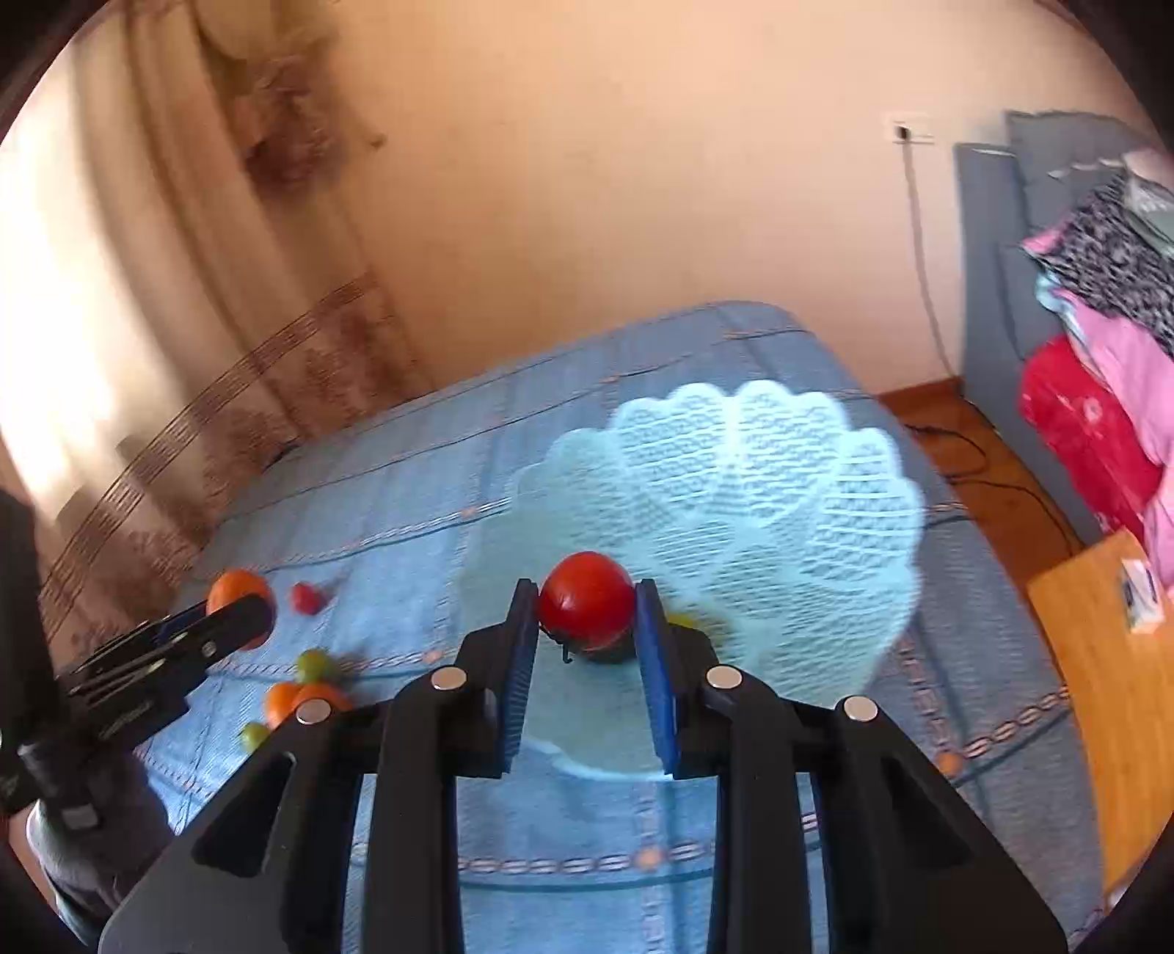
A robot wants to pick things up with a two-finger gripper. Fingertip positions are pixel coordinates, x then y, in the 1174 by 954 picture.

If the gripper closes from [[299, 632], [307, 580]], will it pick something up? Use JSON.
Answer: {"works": true}

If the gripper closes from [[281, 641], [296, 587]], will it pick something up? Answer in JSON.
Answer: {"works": false, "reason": "misses"}

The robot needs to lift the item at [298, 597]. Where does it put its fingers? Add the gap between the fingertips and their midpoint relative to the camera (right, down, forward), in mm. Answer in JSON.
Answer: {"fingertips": [[284, 614], [332, 585]], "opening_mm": 64, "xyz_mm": [-235, 102, 326]}

